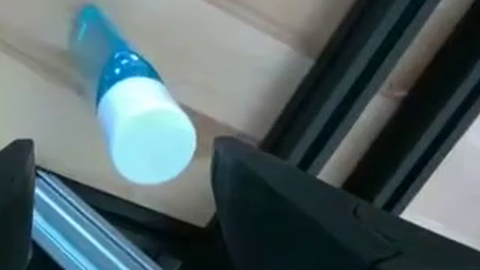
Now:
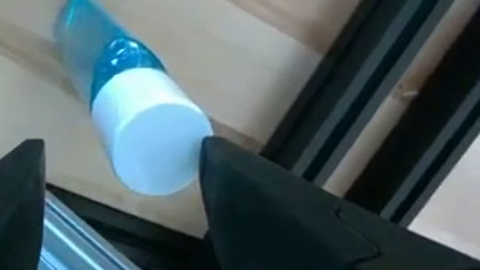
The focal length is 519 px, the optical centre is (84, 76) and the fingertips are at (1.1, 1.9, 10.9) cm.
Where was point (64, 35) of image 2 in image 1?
[76, 45]
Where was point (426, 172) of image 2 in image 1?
[416, 164]
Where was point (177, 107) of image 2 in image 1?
[167, 112]
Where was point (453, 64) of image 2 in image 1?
[440, 65]
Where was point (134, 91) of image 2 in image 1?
[130, 98]
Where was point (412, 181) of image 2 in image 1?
[403, 173]
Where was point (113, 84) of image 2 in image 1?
[114, 91]
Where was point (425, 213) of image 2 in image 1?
[416, 202]
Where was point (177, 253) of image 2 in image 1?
[180, 239]
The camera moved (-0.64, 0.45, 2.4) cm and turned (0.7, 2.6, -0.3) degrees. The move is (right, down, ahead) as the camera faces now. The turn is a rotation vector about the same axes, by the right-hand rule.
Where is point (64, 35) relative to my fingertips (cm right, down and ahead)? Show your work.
In image 1: (76, 45)
Lens distortion: small
With the camera's turn undone = (76, 45) rotated by (-0.7, -2.6, 0.3) degrees = (53, 51)
Parallax in y = 51 − 35 = 16 px
Pixels from centre = 51 − 76 = -25 px
Depth = (focal length × move down − pixels from centre × move ahead) / parallax = (519 × 0.45 − (-25) × 2.4) / 16 = (233.55 − (-60)) / 16 = 293.55 / 16 = 18.3 cm
Right of the camera = (x − centre x) × depth / focal length = (64 − 84) × 18.3 / 519 = -0.7 cm
Down from the camera = (y − centre y) × depth / focal length = (35 − 76) × 18.3 / 519 = -1.4 cm
From the fingertips = (right, down, depth) − fingertips = (-0.7, -1.4, 18.3) − (1.1, 1.9, 10.9) = (-1.8, -3.3, 7.4) cm
Would closing now pinch that exact spot? no
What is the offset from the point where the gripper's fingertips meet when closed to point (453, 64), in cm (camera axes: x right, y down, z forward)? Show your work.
In image 1: (440, 65)
Lens distortion: small
With the camera's turn undone = (440, 65) rotated by (-0.7, -2.6, 0.3) degrees = (406, 73)
Parallax in x = 406 − 453 = -47 px
Pixels from centre = 406 − 84 = 322 px
Depth = (focal length × move right − pixels from centre × move ahead) / parallax = (519 × (-0.64) − 322 × 2.4) / (-47) = (-332.16 − 772.8) / (-47) = -1104.96 / (-47) = 23.5 cm
Right of the camera ≈ 17.0 cm
Down from the camera ≈ -0.6 cm
From the fingertips = (right, down, depth) − fingertips = (17.0, -0.6, 23.5) − (1.1, 1.9, 10.9) = (15.9, -2.5, 12.6) cm
Would closing now pinch that exact spot? no
